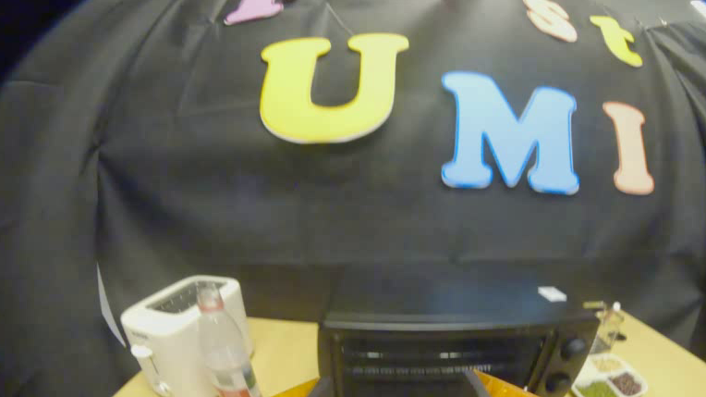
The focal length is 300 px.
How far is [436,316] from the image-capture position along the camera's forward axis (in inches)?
11.03

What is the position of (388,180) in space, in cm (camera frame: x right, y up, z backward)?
(7.3, 4.2, -61.0)

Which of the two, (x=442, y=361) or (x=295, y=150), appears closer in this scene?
(x=442, y=361)

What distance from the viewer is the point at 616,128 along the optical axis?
0.56m

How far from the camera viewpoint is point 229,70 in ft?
2.07

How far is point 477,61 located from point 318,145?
45.0 cm

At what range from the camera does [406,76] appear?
0.62 meters

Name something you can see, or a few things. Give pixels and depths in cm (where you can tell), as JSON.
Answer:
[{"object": "plastic bottle", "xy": [225, 362], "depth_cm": 29.3}, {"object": "black electric oven", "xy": [454, 345]}, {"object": "white toaster", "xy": [173, 336], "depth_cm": 30.9}]

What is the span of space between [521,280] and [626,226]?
53.9 centimetres

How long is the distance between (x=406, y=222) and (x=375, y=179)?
0.392ft

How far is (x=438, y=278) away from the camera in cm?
43.0

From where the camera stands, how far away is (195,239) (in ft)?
2.08

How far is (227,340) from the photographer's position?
306 millimetres

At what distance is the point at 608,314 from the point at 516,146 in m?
0.45

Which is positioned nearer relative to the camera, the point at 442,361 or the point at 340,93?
the point at 442,361

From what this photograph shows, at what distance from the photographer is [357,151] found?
2.003 feet

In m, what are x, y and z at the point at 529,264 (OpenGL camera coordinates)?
(0.418, -0.164, -0.592)

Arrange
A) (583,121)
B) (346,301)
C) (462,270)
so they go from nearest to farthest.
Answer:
1. (346,301)
2. (462,270)
3. (583,121)
